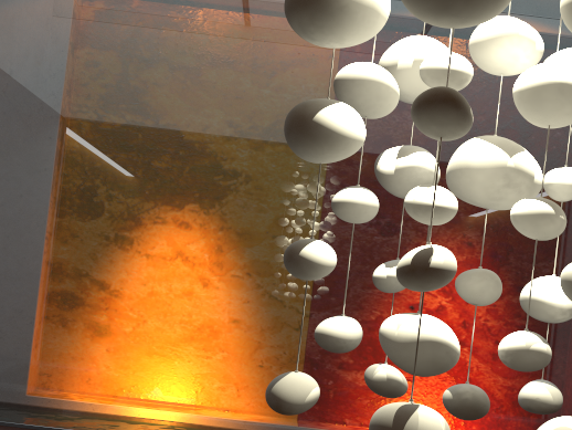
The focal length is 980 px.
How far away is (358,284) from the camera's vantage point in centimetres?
601

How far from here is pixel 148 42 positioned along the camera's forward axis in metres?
6.08

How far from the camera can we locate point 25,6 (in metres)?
6.09

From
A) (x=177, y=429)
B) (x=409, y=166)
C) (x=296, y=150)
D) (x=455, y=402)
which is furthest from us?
(x=177, y=429)

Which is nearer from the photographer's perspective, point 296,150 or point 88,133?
point 296,150

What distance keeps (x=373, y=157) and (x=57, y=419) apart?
2513 millimetres

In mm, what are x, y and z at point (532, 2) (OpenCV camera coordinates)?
(1527, -1309, 6132)

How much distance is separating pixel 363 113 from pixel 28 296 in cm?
474

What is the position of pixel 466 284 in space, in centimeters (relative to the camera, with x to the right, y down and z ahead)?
(29, 11, 158)

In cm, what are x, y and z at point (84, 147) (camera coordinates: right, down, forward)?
(-124, -41, 604)

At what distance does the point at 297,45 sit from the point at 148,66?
927 millimetres

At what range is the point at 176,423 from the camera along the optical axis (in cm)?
594

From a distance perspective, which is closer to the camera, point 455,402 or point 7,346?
point 455,402

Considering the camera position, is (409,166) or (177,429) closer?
(409,166)

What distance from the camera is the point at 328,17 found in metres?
1.37

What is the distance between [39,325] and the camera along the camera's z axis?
5.96 meters

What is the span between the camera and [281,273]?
19.7 feet

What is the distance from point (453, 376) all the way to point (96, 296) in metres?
2.24

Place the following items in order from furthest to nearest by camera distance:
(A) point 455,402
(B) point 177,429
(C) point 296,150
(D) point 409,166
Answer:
(B) point 177,429
(D) point 409,166
(A) point 455,402
(C) point 296,150

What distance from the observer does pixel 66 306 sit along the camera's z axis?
235 inches

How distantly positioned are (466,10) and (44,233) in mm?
5096

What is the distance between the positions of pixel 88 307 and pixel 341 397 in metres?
1.64

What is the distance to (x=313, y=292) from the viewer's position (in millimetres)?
5999
